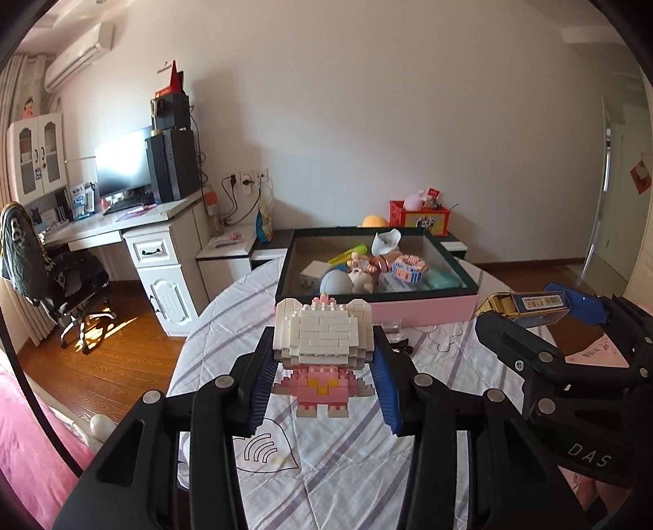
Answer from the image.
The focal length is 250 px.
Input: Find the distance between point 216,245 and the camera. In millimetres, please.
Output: 1264
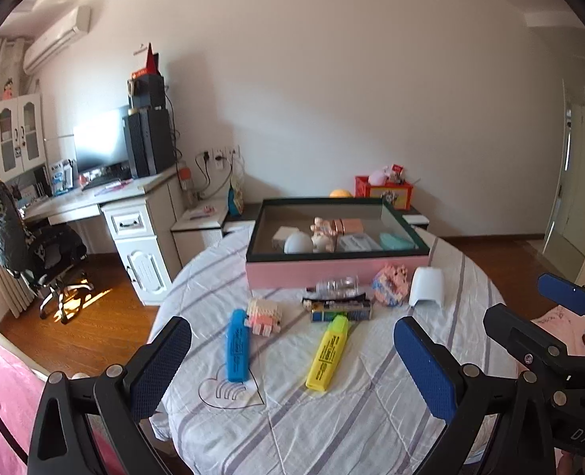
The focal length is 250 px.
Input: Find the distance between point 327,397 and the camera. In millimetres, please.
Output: 201
